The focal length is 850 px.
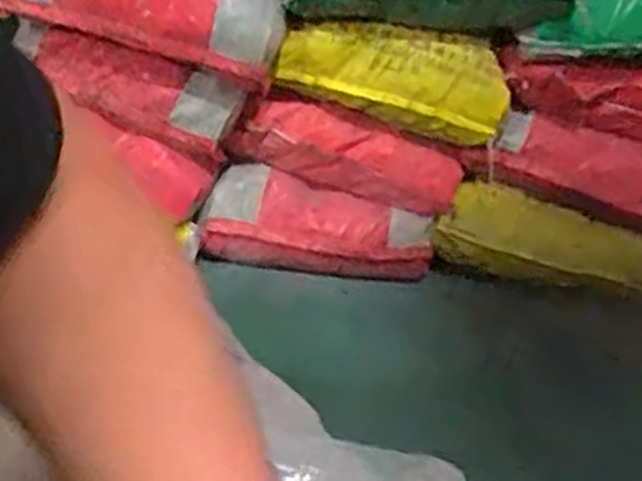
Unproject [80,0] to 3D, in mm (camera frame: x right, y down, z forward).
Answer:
(-287, -288, 1006)

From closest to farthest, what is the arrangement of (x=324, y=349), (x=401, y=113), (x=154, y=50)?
(x=154, y=50) < (x=401, y=113) < (x=324, y=349)

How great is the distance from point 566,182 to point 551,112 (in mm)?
106

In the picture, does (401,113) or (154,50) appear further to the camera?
(401,113)

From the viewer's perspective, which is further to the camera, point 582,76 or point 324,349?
point 324,349

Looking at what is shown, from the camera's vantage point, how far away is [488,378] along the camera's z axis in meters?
1.166

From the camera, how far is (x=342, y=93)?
112.0cm

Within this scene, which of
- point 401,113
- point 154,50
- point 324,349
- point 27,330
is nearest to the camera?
point 27,330

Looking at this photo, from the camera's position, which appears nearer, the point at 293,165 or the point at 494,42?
the point at 494,42

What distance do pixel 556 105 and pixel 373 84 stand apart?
24.2 centimetres

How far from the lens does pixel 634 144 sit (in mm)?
1173

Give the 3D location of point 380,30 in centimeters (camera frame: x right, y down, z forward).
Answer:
(7.4, -26.4, 107.3)

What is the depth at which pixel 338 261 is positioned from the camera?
1245 millimetres

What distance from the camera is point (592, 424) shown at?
3.691ft

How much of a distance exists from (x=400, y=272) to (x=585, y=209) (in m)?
0.279

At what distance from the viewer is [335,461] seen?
470 mm

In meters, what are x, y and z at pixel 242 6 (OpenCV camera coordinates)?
(-0.090, -0.269, 0.972)

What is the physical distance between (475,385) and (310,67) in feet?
1.580

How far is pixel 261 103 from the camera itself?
115.3 cm

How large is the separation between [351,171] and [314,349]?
268mm

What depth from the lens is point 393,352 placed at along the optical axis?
122.0cm

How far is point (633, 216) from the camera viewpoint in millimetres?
1223

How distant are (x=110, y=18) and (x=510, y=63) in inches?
19.78
